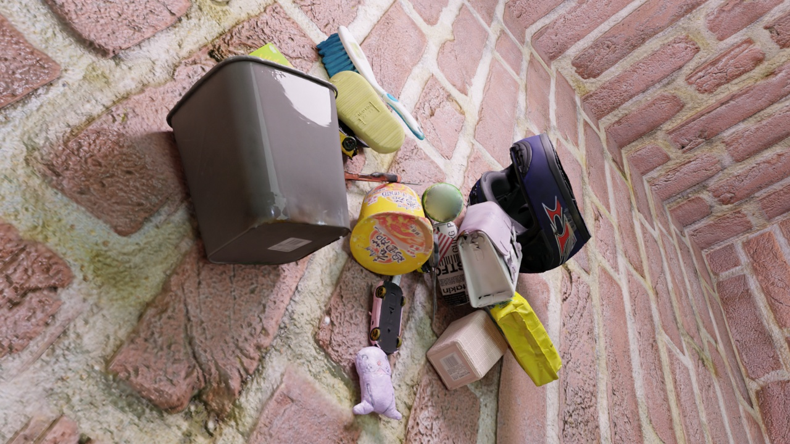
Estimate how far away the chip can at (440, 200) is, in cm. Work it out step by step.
Opposite edges: (421, 202), (464, 202)
Actual span across the line of sight ≈ 8.2 cm
Span in pixels = 464 - 421 = 43 px
Focal length ≈ 570 px
Depth = focal length * actual span / span in pixels = 570 * 8.2 / 43 = 108.7 cm
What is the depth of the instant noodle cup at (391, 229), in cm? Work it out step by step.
Opposite edges: (391, 183), (391, 276)
Actual span across the line of sight ≈ 16.0 cm
Span in pixels = 276 - 183 = 93 px
Depth = focal length * actual span / span in pixels = 570 * 16.0 / 93 = 98.1 cm
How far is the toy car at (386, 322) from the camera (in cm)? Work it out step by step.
Opposite edges: (390, 280), (384, 352)
Actual span across the line of sight ≈ 11.6 cm
Span in pixels = sqrt((390 - 384)^2 + (352 - 280)^2) = 72 px
Depth = focal length * actual span / span in pixels = 570 * 11.6 / 72 = 91.8 cm
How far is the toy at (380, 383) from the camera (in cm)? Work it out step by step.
Opposite edges: (377, 346), (377, 413)
Actual span across the line of sight ≈ 9.8 cm
Span in pixels = 413 - 346 = 67 px
Depth = focal length * actual span / span in pixels = 570 * 9.8 / 67 = 83.4 cm
